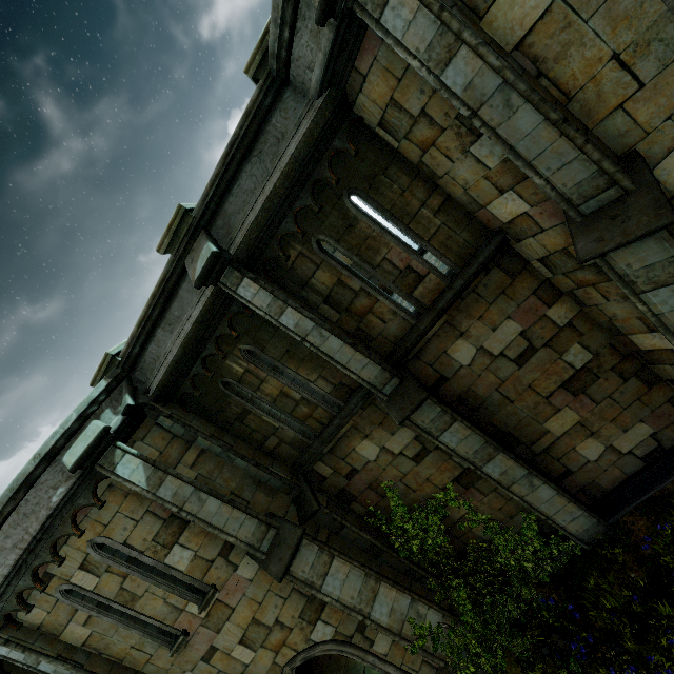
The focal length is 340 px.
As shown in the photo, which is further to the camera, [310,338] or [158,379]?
[158,379]

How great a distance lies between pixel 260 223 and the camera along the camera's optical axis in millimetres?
5789

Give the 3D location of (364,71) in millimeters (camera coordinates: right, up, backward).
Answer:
(385, 3665, -4645)

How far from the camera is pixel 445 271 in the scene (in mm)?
7250

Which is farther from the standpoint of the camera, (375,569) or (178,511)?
(375,569)

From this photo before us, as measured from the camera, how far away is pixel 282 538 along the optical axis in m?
7.11

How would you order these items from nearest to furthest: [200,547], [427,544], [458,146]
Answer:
[458,146], [200,547], [427,544]

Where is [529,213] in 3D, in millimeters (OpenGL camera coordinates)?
(2967, 1911, -5203)

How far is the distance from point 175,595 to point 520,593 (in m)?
7.64

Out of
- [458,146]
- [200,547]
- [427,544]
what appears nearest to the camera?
[458,146]

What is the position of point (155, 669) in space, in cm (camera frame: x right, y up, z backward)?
(-377, -689, -698)

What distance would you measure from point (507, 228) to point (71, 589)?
34.5 ft

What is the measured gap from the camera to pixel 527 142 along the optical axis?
407cm

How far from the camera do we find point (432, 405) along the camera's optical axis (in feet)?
21.5

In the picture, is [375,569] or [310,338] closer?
[310,338]

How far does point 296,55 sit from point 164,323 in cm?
512

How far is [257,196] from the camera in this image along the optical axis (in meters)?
5.75

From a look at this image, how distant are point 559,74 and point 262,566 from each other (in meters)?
9.15

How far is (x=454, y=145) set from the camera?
16.1 ft

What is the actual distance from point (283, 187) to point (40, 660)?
32.5 feet

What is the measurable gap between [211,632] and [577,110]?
10614 mm

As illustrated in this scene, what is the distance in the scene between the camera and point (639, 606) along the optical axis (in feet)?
19.7

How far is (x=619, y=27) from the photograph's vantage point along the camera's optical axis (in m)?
3.29
